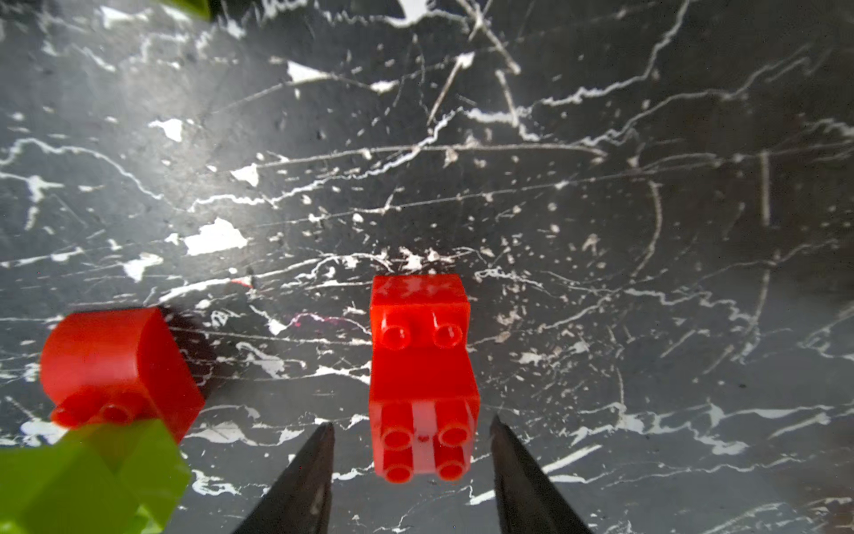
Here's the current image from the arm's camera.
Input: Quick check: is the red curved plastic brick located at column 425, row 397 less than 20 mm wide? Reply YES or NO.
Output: NO
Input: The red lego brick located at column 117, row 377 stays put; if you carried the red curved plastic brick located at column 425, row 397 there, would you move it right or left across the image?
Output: left
